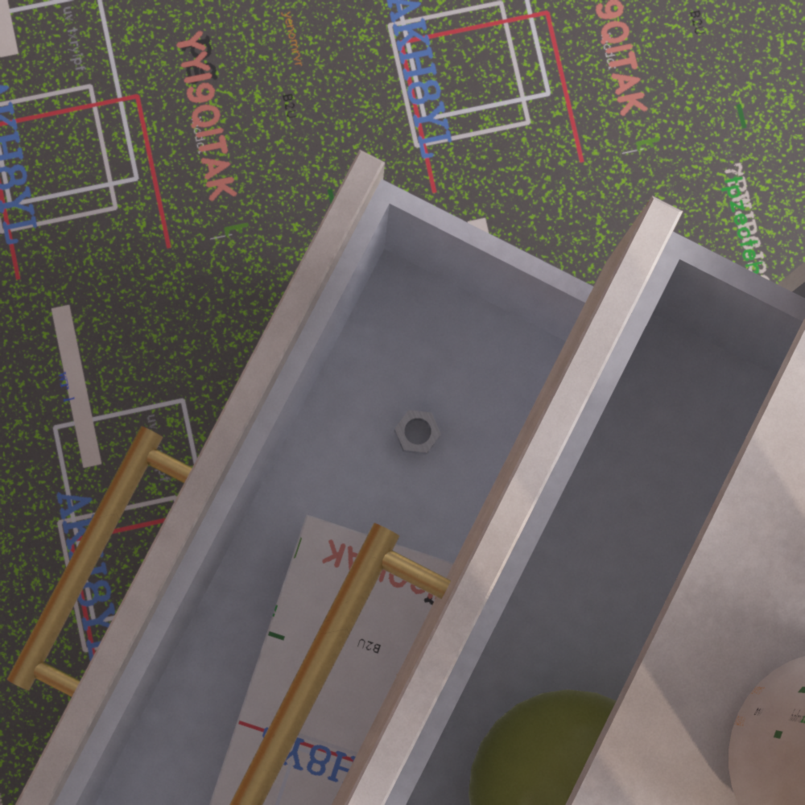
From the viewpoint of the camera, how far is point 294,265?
117.7cm

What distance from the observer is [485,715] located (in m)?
0.839

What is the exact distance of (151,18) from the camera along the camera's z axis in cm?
119.1

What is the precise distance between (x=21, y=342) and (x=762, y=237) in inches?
16.63

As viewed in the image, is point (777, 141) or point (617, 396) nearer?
point (617, 396)

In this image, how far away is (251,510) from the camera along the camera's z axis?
994 millimetres

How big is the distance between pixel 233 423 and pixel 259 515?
13.3 centimetres

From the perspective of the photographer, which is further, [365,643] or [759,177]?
[759,177]

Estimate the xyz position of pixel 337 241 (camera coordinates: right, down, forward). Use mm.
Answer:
(-27, -68, 880)

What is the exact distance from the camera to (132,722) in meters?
0.950

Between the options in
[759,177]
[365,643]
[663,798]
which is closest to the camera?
[663,798]

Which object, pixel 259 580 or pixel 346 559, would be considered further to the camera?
pixel 259 580

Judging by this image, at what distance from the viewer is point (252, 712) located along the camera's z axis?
3.008 ft

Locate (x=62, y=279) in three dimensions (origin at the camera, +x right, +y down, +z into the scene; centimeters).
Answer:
(-19.1, -6.9, 117.2)

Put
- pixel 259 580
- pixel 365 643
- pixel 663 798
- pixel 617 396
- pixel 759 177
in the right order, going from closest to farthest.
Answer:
pixel 663 798 → pixel 617 396 → pixel 365 643 → pixel 259 580 → pixel 759 177

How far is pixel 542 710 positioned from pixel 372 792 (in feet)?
0.336

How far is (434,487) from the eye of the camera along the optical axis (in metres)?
0.998

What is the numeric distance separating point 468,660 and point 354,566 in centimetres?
6.5

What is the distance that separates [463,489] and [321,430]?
0.073 m

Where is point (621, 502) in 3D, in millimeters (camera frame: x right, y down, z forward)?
(89, 41, 851)

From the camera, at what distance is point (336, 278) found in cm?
90.3

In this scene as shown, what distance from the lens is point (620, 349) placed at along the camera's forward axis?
75.2 centimetres

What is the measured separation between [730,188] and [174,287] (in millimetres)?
320
